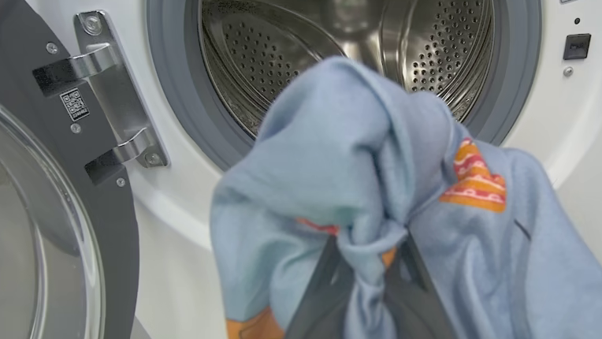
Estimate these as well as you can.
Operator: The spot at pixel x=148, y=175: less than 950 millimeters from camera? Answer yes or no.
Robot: yes
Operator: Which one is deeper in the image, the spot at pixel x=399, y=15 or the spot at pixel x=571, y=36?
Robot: the spot at pixel x=399, y=15
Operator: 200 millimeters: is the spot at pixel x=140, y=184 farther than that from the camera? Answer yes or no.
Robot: yes
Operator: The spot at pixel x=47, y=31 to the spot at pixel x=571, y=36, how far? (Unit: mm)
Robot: 393 millimeters
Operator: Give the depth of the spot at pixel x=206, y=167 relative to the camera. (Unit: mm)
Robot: 393 millimeters
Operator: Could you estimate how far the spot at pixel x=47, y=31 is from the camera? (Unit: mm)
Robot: 285 millimeters
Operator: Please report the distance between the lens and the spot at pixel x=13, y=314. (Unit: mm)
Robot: 264 millimeters
